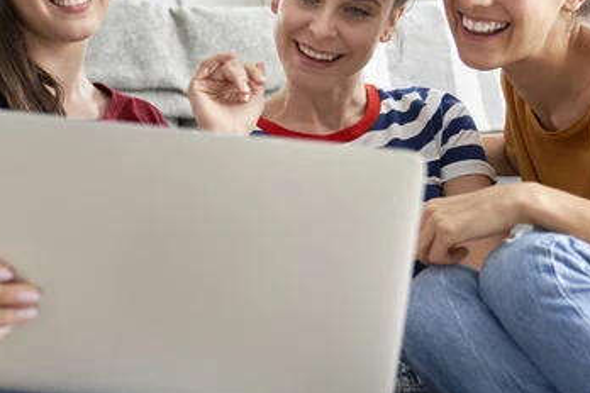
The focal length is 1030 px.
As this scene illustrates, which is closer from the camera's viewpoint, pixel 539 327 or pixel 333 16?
pixel 539 327

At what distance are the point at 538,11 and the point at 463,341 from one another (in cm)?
50

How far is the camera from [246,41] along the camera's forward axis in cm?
257

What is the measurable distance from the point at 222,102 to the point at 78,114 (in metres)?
0.21

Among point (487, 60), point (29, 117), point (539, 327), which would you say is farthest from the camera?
point (487, 60)

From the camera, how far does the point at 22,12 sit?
133 cm

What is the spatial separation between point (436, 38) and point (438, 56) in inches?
2.4

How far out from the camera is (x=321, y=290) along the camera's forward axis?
79 cm

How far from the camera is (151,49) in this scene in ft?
8.00

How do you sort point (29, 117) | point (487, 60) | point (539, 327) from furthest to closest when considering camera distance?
point (487, 60) > point (539, 327) > point (29, 117)

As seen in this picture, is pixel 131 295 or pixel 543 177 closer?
pixel 131 295

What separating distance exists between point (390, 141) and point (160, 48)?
1.00 metres

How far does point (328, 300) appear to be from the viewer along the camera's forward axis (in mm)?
799

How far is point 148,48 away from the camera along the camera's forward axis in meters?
2.44

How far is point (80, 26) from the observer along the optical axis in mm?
1329

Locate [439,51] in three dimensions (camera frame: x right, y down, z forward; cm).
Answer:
(37, -37, 267)

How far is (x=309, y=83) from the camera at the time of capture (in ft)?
5.39

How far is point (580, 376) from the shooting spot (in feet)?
3.67

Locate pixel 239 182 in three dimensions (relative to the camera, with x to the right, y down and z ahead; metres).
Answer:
(-0.04, -0.01, 0.76)

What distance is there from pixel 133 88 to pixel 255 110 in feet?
3.22

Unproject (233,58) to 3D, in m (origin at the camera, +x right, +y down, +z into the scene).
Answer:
(-0.09, -0.20, 1.46)

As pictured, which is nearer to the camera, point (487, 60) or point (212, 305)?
point (212, 305)

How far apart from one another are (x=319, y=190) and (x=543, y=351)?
0.49 metres
